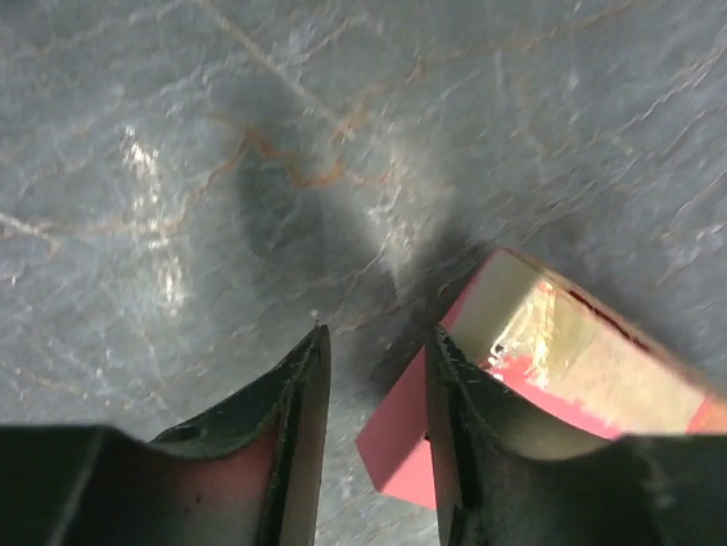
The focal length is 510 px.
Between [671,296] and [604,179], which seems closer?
[604,179]

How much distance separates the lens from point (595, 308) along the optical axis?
0.526 ft

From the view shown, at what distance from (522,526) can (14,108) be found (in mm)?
150

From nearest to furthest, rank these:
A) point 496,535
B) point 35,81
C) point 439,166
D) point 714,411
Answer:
1. point 496,535
2. point 35,81
3. point 439,166
4. point 714,411

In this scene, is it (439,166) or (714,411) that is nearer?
(439,166)

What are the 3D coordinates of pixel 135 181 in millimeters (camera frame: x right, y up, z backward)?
(-64, 26, -144)

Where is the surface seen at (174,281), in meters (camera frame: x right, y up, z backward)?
(-0.057, -0.003, -0.155)

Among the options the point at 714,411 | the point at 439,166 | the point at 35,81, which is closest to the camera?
the point at 35,81

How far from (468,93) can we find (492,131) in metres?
0.015

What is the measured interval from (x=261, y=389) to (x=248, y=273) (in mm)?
66

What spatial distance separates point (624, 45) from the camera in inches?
6.17

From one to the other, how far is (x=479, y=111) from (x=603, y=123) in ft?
0.146

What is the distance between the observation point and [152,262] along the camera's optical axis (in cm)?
15.2

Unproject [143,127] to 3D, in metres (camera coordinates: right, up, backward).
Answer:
(-0.060, 0.040, -0.140)

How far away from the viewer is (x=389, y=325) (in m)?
0.173

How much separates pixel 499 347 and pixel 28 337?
13.9cm

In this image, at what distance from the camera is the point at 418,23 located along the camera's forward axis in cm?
14.4

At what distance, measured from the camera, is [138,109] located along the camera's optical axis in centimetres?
13.8

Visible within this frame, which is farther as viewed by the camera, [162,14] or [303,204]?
[303,204]

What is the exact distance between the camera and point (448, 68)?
5.88 inches

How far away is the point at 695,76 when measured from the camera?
0.541ft

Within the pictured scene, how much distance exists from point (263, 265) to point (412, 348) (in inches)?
2.36

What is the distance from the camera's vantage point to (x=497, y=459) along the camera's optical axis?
64 millimetres
